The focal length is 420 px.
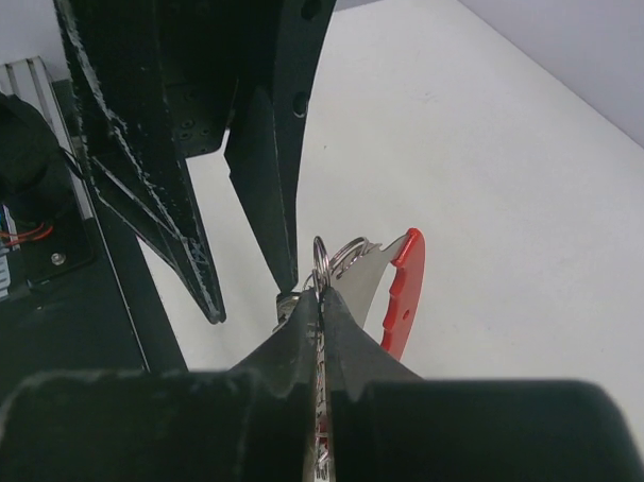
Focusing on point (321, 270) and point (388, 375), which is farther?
point (321, 270)

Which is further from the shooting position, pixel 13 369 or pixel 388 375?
pixel 13 369

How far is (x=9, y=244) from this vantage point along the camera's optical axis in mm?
471

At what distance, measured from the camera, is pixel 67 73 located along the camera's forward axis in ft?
2.183

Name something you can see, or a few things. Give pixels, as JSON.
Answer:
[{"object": "keyring", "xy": [320, 258]}]

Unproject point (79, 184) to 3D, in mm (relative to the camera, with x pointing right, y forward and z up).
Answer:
(-304, 520, 71)

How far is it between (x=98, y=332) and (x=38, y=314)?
0.068 metres

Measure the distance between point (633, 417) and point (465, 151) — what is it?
0.372m

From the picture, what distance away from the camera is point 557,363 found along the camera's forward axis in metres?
0.426

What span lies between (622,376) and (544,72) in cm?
51.5

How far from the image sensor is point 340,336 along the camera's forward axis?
0.100m

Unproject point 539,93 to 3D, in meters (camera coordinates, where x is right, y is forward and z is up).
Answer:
(0.352, 0.669, 0.238)

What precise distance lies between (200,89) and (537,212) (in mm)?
496

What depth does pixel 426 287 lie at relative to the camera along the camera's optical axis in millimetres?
469

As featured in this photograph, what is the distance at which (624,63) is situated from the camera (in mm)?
596

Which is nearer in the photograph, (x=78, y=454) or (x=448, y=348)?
(x=78, y=454)

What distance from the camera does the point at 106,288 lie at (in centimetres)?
44.7

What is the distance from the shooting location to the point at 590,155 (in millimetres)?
598
